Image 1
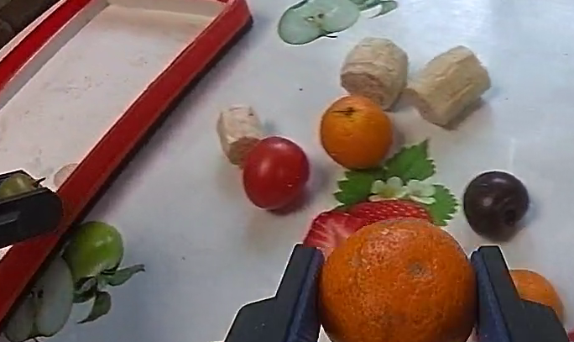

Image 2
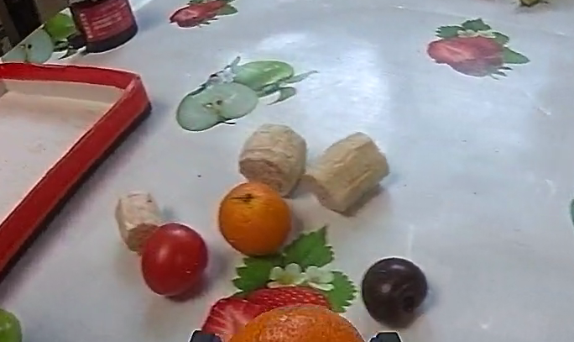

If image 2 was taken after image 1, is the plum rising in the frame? no
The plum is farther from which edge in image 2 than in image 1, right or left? right
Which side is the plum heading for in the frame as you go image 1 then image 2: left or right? left
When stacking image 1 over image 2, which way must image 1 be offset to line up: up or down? down
